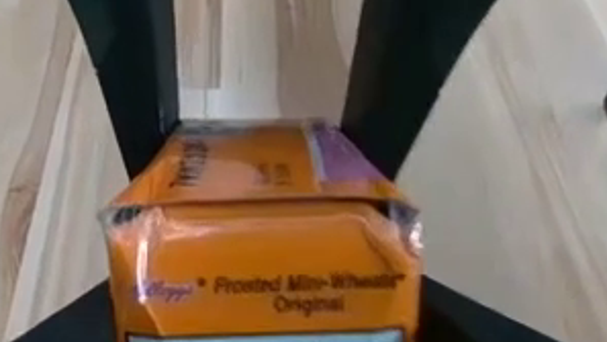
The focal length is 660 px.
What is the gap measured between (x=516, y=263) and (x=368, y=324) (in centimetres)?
23.9

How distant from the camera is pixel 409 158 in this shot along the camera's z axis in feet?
1.124

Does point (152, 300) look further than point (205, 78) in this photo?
No

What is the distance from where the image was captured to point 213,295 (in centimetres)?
8.3

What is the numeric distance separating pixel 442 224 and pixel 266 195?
24.2 centimetres

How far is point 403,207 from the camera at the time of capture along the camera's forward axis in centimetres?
8.8

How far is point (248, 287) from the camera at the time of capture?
8.4 centimetres

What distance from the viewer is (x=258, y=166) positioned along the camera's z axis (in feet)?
0.318

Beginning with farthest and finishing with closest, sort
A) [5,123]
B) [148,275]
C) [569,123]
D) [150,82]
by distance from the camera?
[569,123] > [5,123] > [150,82] > [148,275]

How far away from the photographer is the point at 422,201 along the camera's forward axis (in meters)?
0.325

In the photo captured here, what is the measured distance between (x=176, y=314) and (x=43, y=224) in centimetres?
24.2

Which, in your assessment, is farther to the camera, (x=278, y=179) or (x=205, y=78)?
(x=205, y=78)

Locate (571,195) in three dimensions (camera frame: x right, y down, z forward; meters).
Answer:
(0.126, 0.012, 0.336)

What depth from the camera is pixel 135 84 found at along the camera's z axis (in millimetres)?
107

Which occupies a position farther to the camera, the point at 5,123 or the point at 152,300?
the point at 5,123

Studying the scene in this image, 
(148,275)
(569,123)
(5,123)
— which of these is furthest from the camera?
(569,123)

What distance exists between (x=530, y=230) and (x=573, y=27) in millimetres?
158

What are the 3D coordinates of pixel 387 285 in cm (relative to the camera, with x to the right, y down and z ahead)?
(1.0, 1.4, 8.6)

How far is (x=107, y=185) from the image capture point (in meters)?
0.317

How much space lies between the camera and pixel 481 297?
295mm

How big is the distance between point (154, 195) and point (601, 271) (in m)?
0.270

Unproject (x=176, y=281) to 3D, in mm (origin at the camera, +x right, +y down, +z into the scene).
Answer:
(-16, 14, 82)

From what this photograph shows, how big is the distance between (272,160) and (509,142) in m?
0.278
